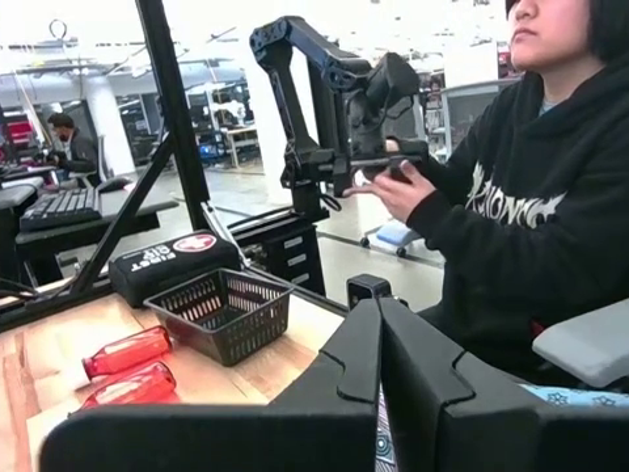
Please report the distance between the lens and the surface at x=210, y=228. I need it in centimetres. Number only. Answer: 82.1
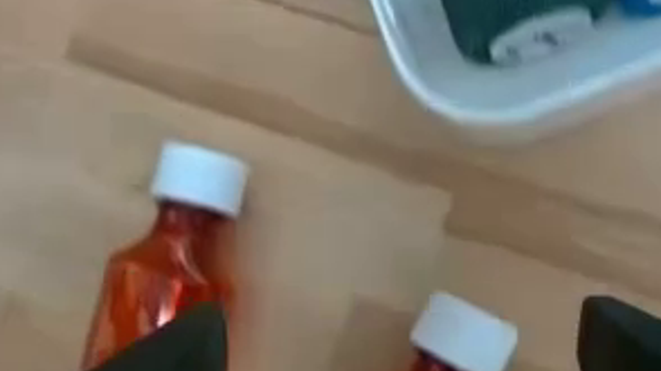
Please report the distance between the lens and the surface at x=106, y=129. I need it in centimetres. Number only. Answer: 27.5
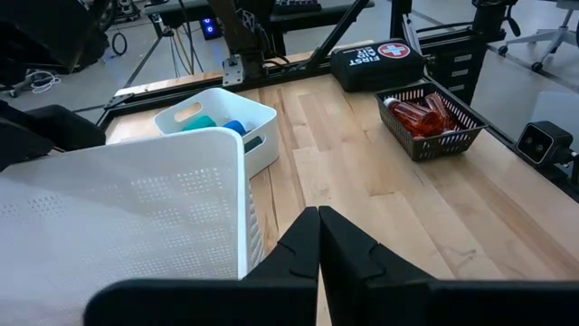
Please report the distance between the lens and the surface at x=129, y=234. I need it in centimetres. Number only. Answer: 20.6
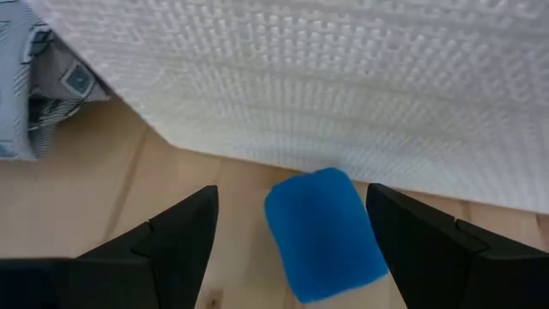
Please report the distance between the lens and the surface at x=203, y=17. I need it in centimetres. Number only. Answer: 7.5
